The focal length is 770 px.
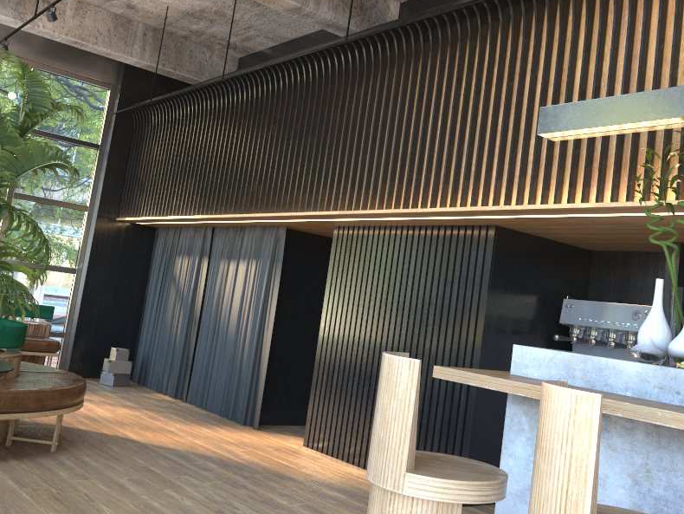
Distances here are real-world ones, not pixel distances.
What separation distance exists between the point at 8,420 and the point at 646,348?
185 inches

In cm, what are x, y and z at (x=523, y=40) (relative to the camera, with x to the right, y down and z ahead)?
(120, -144, 497)

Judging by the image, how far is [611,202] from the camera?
13.8 ft

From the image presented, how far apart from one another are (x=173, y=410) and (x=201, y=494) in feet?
11.2

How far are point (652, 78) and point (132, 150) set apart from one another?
7596mm

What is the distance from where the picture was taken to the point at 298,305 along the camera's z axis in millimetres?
8245

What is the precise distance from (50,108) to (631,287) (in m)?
4.93

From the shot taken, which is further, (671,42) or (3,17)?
(3,17)

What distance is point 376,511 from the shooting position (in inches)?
115

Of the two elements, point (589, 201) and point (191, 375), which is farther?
point (191, 375)

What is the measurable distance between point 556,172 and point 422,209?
1.12m

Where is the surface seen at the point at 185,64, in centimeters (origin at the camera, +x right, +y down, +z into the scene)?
(-202, -249, 1002)

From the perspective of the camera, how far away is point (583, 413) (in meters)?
2.22

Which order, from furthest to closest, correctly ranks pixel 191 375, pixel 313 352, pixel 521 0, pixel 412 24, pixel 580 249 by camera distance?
1. pixel 191 375
2. pixel 313 352
3. pixel 580 249
4. pixel 412 24
5. pixel 521 0

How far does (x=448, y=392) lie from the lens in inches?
227

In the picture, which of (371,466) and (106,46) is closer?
(371,466)

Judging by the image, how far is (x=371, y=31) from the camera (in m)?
6.12

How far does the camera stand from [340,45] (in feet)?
21.5

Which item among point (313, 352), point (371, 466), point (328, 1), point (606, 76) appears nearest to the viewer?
point (371, 466)

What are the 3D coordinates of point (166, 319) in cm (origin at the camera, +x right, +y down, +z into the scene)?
(-214, 76, 971)

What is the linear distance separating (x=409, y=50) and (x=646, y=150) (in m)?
2.41

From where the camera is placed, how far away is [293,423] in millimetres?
8257

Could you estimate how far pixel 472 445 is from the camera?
5.53 m
